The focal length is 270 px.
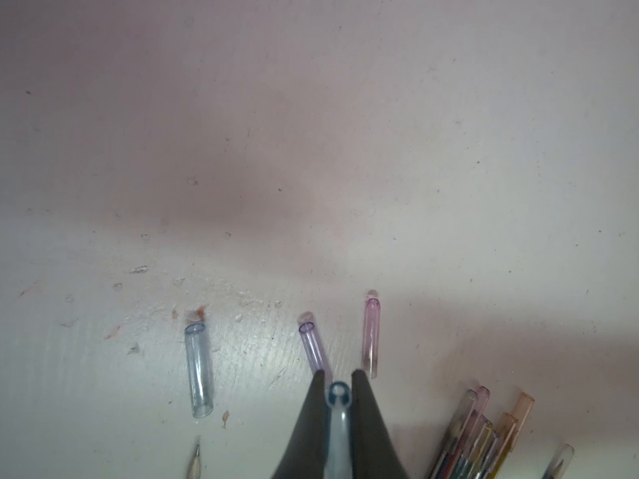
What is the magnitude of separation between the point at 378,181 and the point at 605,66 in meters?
0.197

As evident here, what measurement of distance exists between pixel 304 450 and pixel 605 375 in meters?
0.348

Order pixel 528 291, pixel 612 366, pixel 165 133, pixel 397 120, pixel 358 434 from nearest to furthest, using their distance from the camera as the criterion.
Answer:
1. pixel 358 434
2. pixel 165 133
3. pixel 397 120
4. pixel 528 291
5. pixel 612 366

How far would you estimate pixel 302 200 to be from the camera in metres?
0.147

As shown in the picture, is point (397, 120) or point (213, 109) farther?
point (397, 120)

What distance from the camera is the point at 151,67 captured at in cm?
12.1

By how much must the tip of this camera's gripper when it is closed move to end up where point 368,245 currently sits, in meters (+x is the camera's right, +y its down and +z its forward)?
(0.023, -0.046, 0.066)

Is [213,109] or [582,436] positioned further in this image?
[582,436]

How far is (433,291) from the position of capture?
7.04 inches

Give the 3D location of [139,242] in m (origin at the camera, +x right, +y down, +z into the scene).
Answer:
(-0.085, 0.001, 0.133)

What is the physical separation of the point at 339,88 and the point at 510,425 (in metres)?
0.285

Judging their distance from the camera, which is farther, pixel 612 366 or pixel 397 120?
pixel 612 366

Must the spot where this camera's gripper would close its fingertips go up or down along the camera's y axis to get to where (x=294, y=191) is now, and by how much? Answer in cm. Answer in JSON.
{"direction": "up", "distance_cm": 7.4}

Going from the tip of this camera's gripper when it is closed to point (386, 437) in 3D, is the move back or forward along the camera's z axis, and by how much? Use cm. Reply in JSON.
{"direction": "back", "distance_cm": 3.1}

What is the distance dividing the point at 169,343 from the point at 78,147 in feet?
0.309

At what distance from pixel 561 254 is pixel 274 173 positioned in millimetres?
230

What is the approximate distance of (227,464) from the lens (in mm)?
167

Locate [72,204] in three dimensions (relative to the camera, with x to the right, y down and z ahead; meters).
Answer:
(-0.107, -0.014, 0.125)

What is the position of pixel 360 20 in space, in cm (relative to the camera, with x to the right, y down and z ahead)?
(2.1, -10.7, 13.7)

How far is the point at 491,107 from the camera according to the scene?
164mm

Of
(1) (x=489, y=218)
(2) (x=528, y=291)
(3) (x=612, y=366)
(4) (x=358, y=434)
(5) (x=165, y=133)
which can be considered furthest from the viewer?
(3) (x=612, y=366)

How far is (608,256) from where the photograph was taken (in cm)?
21.7

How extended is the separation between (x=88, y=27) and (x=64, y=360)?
0.455 feet

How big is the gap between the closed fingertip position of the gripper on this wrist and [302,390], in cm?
8.4

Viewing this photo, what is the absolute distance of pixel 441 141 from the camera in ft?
0.525

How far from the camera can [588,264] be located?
21.2 centimetres

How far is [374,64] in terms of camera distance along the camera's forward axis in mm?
143
